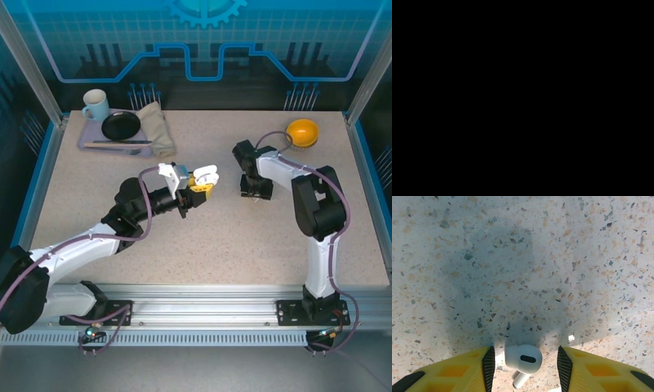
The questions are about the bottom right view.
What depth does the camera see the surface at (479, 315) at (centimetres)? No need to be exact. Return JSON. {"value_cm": 9}
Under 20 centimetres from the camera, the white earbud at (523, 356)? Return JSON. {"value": true}
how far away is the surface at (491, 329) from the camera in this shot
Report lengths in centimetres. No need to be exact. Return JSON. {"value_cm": 9}
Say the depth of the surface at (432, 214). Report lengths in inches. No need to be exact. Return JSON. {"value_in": 3}
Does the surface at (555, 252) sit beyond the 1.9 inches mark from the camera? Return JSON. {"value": true}
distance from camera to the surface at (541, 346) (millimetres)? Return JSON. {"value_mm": 98}
